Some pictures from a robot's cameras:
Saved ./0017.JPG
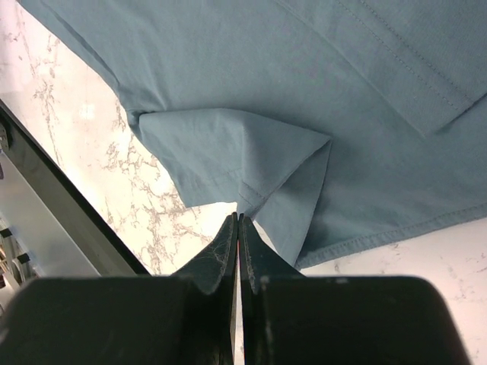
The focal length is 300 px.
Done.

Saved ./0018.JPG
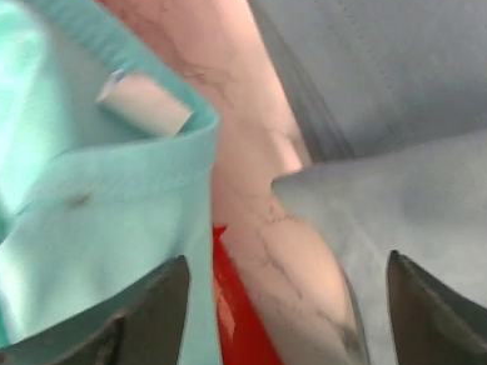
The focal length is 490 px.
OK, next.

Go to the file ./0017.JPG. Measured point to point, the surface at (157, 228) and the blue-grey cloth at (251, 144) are 21.7 cm apart.
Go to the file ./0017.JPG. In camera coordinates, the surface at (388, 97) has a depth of 16.1 cm.
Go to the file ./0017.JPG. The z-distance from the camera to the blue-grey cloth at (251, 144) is 20.0 cm.
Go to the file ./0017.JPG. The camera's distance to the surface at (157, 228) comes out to 36.8 cm.
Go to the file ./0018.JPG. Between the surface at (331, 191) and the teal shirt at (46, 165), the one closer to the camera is the teal shirt at (46, 165).
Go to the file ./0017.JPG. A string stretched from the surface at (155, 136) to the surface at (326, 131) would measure 16.4 cm.
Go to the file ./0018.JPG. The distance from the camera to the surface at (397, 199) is 18.1 cm.
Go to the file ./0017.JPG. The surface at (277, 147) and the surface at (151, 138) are 14.3 cm apart.
